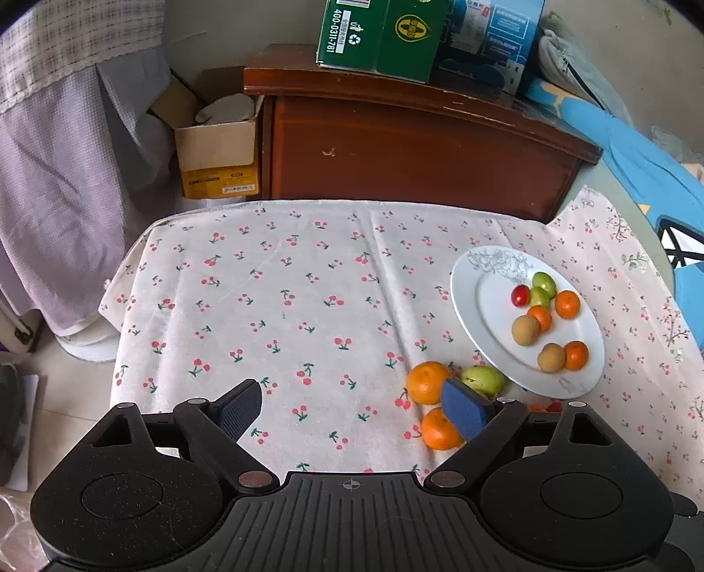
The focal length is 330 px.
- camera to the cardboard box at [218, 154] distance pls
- 42.9 centimetres
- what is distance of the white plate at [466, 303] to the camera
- 30.5 centimetres
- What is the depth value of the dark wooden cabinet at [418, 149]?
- 35.3 centimetres
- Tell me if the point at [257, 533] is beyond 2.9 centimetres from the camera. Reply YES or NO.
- YES
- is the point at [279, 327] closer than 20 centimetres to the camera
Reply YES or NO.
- NO
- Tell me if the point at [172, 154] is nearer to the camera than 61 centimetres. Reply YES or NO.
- YES
